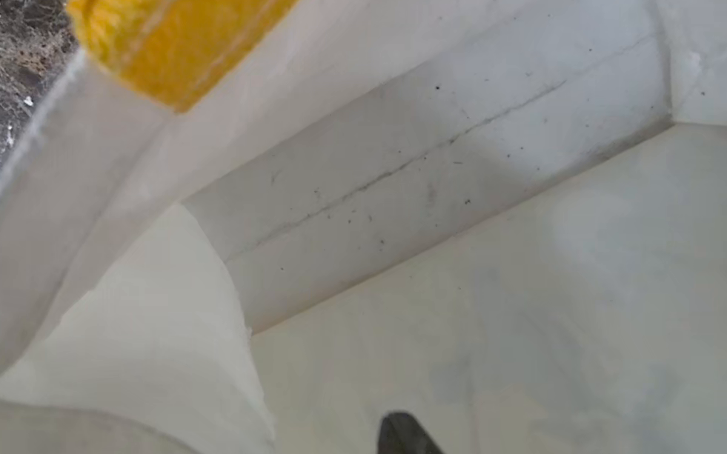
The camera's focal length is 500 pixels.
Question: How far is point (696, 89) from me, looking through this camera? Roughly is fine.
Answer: 30 centimetres

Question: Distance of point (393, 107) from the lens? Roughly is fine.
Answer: 28 centimetres

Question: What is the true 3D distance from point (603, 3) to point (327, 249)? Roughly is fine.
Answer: 19 centimetres

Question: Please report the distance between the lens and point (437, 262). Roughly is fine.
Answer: 29 centimetres

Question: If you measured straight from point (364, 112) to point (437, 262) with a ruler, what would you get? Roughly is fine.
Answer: 8 centimetres

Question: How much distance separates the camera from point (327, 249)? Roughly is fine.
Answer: 28 centimetres

